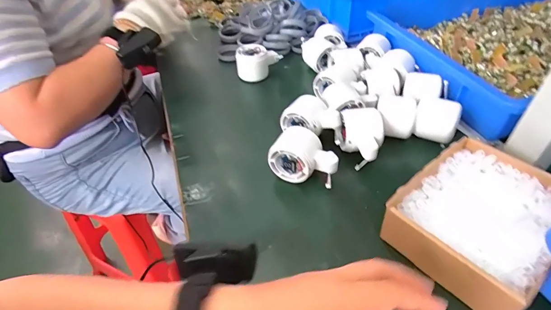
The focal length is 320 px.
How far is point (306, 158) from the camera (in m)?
0.40
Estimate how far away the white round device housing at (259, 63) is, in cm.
63.1
